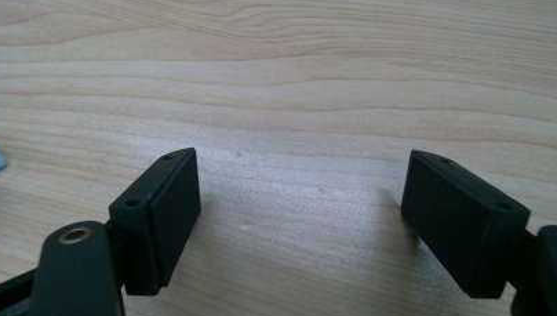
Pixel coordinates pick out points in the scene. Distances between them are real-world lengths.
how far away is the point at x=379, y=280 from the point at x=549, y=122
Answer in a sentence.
The distance separating the point at x=549, y=122 and the point at x=379, y=280 is roughly 10.0 centimeters.
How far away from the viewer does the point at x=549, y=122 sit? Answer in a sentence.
The point at x=549, y=122 is at a depth of 12.2 centimeters.
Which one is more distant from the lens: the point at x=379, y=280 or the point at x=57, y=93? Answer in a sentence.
Of the point at x=379, y=280 and the point at x=57, y=93, the more remote from the camera is the point at x=57, y=93.
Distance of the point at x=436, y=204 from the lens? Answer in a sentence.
From where the picture was taken, the point at x=436, y=204 is about 7.6 centimeters away.
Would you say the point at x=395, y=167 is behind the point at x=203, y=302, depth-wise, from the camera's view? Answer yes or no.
yes
